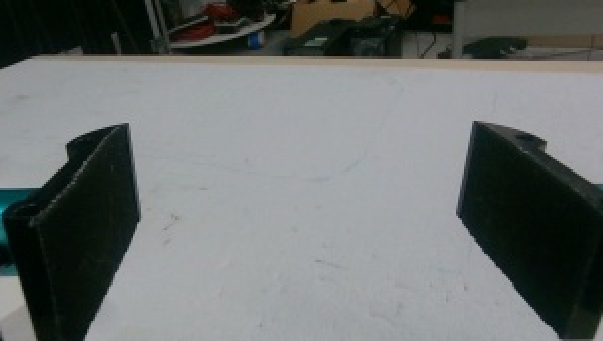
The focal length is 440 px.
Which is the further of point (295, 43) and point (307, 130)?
point (295, 43)

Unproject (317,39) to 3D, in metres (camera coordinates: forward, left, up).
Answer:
(1.713, -0.059, 0.508)

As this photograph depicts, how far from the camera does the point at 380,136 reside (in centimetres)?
30.9

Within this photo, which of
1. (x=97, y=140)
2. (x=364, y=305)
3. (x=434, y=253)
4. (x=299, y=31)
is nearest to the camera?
(x=97, y=140)

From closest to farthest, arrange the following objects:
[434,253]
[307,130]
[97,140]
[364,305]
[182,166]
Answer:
[97,140], [364,305], [434,253], [182,166], [307,130]

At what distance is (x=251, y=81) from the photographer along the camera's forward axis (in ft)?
1.427

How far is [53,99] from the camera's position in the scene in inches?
18.24

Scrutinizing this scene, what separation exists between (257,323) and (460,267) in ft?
0.305

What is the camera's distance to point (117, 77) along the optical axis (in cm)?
50.5

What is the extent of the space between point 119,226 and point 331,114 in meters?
0.268

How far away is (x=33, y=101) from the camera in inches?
18.40

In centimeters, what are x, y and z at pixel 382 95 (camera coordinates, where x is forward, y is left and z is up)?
(36.9, -6.6, 6.1)

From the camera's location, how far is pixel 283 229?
23.4 centimetres

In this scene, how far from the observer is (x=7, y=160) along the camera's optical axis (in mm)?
346

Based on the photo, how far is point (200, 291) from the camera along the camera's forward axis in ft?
0.658

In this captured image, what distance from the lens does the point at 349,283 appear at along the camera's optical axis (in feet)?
0.646

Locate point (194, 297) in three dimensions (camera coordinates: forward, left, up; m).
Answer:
(0.198, 0.049, -0.058)

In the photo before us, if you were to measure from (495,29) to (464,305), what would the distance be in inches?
69.76

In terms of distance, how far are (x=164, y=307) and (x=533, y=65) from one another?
1.167 feet

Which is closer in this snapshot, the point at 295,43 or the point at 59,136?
the point at 59,136

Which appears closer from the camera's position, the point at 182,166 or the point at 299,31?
the point at 182,166

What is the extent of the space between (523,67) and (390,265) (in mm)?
268

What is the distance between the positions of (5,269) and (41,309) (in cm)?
1.0
